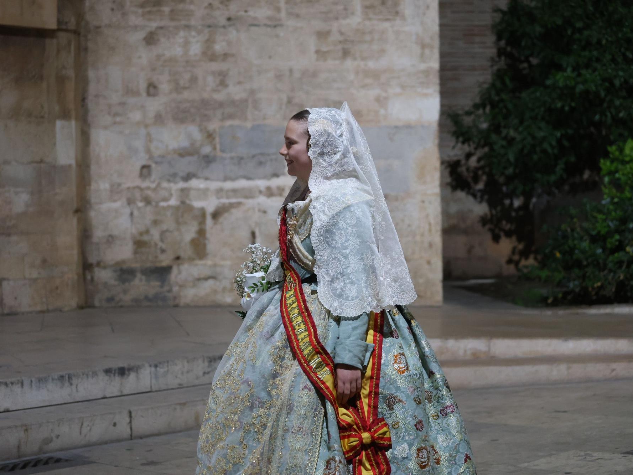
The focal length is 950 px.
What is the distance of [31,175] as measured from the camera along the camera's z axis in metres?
8.63

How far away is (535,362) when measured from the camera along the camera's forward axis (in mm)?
6784

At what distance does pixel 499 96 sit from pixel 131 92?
4751 millimetres

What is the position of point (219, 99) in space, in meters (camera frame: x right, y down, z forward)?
(-0.89, -1.28, 8.83)

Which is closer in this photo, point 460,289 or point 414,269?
point 414,269

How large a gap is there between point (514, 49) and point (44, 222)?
20.4ft

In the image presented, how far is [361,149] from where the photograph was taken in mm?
3384

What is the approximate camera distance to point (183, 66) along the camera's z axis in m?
8.81

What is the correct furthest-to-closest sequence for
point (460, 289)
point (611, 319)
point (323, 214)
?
point (460, 289) → point (611, 319) → point (323, 214)

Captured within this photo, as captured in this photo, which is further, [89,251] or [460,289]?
[460,289]

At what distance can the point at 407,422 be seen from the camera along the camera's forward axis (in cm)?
322

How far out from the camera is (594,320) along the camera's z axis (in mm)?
8165

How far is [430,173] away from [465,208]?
11.1 feet

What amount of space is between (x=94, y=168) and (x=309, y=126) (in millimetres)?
5846

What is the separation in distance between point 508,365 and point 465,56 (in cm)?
614

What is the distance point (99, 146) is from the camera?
8.77 m

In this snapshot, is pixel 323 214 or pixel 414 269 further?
pixel 414 269

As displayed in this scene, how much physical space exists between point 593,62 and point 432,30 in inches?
85.6

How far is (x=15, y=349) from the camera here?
635 centimetres

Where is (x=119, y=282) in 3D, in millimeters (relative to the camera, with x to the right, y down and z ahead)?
(-1823, 412, 8816)

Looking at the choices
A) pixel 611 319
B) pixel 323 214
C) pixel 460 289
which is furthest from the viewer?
pixel 460 289

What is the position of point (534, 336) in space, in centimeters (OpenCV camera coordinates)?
(163, 74, 715)

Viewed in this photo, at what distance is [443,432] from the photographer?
3306 millimetres
